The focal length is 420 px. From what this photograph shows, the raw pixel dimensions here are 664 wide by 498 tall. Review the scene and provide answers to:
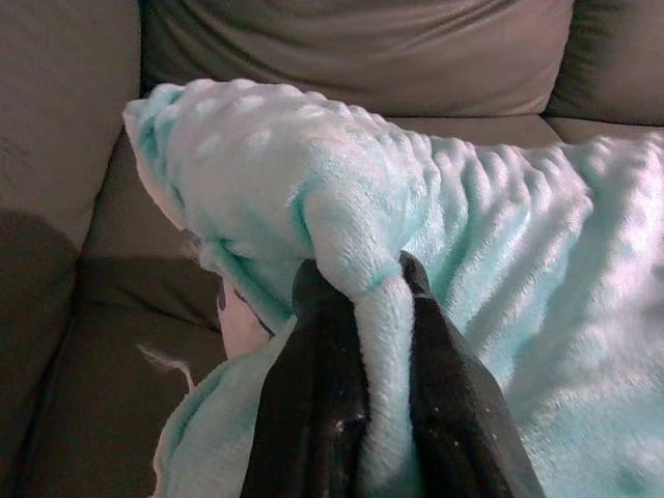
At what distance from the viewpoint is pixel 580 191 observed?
0.154m

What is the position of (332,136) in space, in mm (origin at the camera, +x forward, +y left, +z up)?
(98, 2, 27)

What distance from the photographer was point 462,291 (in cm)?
11.1

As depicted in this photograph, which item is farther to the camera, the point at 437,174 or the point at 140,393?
the point at 140,393

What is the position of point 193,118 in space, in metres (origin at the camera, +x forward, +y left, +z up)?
(0.133, 0.047, 0.043)

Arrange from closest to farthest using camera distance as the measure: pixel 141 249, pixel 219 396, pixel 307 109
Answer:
pixel 219 396
pixel 307 109
pixel 141 249

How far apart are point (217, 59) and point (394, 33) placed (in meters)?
0.174

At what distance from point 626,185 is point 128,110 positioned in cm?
18.0

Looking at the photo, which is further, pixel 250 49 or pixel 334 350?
pixel 250 49

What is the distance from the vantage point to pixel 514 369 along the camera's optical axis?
99 millimetres

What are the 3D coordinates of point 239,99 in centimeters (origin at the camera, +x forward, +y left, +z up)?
(13.8, 3.3, 5.1)

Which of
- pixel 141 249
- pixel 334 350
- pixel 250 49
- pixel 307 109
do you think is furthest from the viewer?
pixel 250 49

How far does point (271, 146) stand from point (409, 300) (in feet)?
0.177

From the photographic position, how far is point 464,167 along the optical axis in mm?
147

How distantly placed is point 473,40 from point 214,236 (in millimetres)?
424

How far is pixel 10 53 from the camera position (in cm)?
25.8

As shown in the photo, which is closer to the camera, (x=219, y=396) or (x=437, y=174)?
(x=219, y=396)

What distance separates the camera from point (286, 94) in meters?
0.143

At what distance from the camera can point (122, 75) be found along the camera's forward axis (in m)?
0.375

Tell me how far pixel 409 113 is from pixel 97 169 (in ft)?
1.048

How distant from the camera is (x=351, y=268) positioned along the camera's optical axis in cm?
7.1

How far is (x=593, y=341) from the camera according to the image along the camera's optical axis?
0.105 m

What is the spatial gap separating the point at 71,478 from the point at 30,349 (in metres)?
0.074
